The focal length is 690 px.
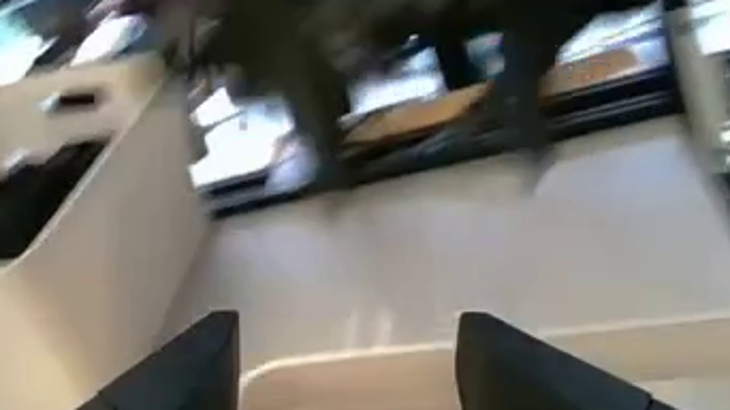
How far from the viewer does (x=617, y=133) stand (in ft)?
2.405

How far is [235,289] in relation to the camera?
725 mm

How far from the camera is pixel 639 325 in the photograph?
24.1cm

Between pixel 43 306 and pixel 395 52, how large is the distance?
368 millimetres

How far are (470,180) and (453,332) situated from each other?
8.49 inches

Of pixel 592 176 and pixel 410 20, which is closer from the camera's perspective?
pixel 410 20

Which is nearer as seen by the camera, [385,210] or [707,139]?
[707,139]

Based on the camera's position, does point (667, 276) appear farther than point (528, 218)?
No

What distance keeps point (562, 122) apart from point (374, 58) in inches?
21.14

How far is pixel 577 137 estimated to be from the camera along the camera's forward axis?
0.748m

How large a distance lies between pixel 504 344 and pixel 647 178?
61.7cm

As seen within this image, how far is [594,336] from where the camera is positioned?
250 mm

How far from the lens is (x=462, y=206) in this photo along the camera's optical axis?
719 millimetres

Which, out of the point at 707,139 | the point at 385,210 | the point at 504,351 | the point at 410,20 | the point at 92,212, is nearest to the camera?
the point at 504,351

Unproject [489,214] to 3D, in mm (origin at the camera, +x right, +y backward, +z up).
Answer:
(118, -692, -10)

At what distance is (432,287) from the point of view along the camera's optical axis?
63.5 cm

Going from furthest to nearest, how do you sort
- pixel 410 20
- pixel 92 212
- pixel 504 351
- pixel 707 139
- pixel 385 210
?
pixel 385 210 → pixel 707 139 → pixel 92 212 → pixel 410 20 → pixel 504 351

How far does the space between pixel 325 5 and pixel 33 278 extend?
1.127 feet

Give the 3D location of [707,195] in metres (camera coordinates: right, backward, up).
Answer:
(0.284, -0.621, 0.007)

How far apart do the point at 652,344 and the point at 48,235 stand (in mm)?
412

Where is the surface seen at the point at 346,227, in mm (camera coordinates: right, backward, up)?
(-22, -754, -25)

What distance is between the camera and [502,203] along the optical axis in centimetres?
69.9

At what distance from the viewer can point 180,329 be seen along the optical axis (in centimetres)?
69.7
